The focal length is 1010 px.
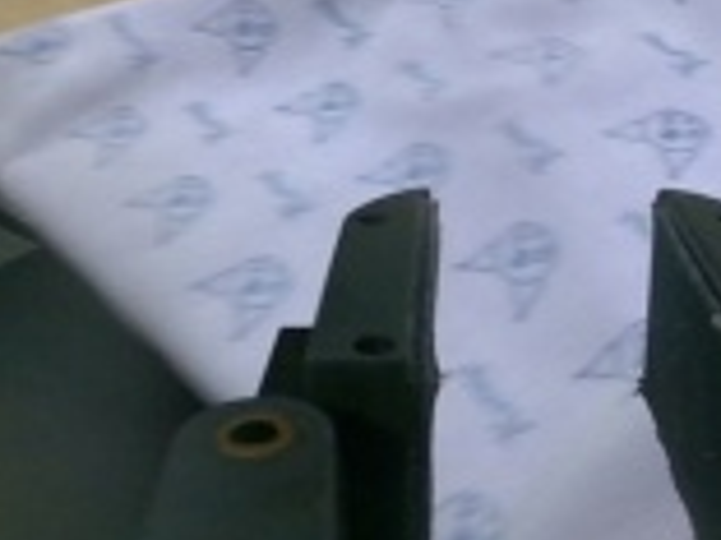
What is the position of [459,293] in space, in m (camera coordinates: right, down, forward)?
(0.029, 0.006, 0.284)

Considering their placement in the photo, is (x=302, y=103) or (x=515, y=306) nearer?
(x=515, y=306)

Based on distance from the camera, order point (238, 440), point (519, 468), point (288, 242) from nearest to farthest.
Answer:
point (238, 440) → point (519, 468) → point (288, 242)

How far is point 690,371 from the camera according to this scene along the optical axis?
9.0 centimetres

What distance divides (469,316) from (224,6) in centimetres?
17.6

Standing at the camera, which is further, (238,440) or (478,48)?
(478,48)

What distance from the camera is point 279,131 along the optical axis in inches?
13.80

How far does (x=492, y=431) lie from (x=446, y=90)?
0.453ft

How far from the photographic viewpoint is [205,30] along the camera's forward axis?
385mm

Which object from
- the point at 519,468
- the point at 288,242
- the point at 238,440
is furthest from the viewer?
the point at 288,242

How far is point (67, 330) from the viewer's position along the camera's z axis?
1.360ft

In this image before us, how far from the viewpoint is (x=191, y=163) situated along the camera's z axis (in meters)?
0.35

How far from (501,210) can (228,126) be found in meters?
0.11

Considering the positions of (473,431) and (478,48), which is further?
(478,48)

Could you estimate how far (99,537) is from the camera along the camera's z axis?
0.33 m

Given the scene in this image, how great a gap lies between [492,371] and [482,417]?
0.01 meters

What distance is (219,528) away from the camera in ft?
0.21

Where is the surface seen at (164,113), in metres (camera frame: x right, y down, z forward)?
(-0.070, -0.057, 0.367)

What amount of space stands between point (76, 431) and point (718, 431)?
12.63 inches

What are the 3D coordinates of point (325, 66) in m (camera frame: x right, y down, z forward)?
(-0.012, -0.075, 0.367)

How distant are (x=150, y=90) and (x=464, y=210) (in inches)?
5.47

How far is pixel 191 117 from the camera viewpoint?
36.3cm

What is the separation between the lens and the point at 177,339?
301mm
